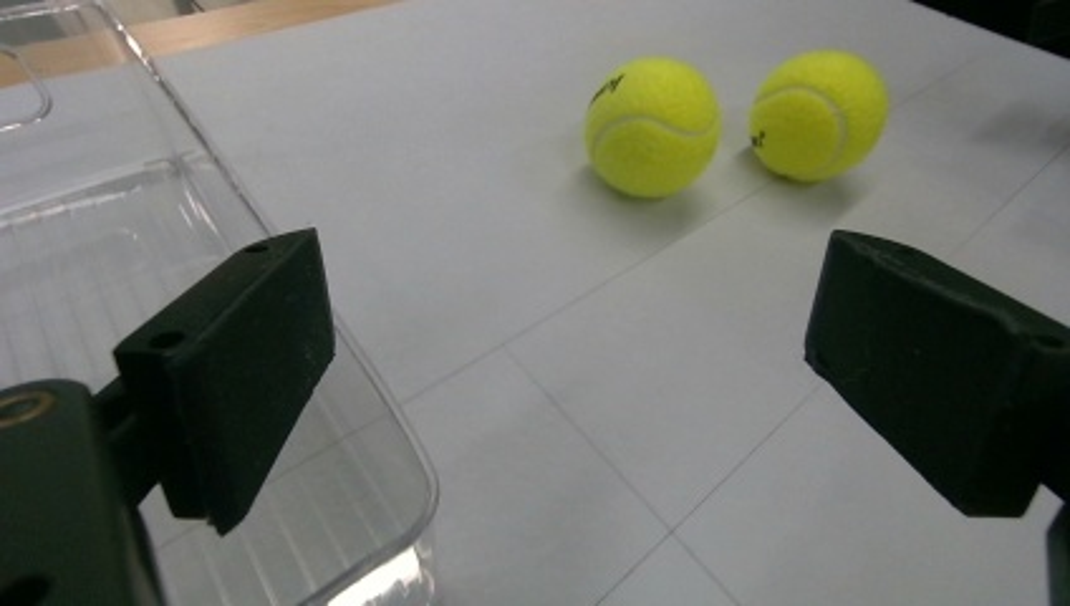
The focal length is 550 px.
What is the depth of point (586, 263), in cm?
25.2
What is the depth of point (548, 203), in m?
0.28
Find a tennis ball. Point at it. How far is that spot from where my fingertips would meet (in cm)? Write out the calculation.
Where the fingertips would meet: at (558, 279), depth: about 10.8 cm
Tennis ball: at (652, 109), depth: about 24.2 cm
Ahead = object depth - fingertip depth = 24.2 - 10.8 = 13.4 cm
Right of the fingertips: about 4.7 cm
Down from the fingertips: about -8.1 cm
Straight-line distance = sqrt(ahead^2 + right^2 + down^2) = sqrt(13.4^2 + 4.7^2 + (-8.1)^2) = 16.3 cm
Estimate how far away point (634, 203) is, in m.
0.28
